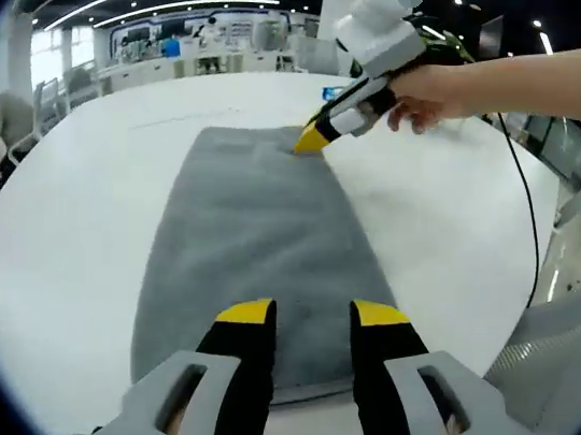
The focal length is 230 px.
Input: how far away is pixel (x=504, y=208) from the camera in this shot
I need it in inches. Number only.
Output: 10.9
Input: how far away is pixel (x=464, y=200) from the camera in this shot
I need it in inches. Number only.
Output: 11.0
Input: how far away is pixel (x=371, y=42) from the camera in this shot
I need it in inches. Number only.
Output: 5.6
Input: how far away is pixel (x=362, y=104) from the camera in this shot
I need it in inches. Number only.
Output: 7.4
